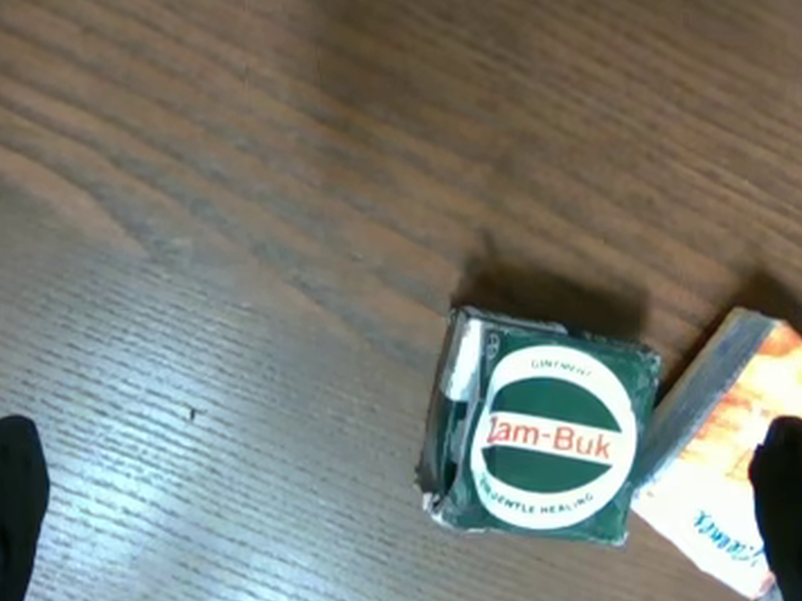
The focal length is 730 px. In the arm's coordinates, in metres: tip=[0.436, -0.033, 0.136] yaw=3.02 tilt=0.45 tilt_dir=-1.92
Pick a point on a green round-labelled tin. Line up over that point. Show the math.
Green round-labelled tin: at (544, 440)
Going straight down, the gripper lands at: (341, 299)
Gap right in the image: about 0.058 m
Gap up in the image: about -0.037 m
Image right, in the arm's axes = (cos(yaw), sin(yaw)) = (cos(3.02), sin(3.02)) = (-0.993, 0.121)
Image up, in the arm's axes = (-sin(yaw), cos(yaw)) = (-0.121, -0.993)
Move = gap right * image right + gap up * image up = 0.058 * (-0.993, 0.121) + (-0.037) * (-0.121, -0.993) = (-0.053, 0.044) m
New position = tip + move = (0.436, -0.033) + (-0.053, 0.044) = (0.383, 0.011) m
Length of the move = sqrt((-0.053)^2 + 0.044^2) = 0.069 m
Lined up before the move (within 0.02 m)? 0.069 >= 0.02, so no
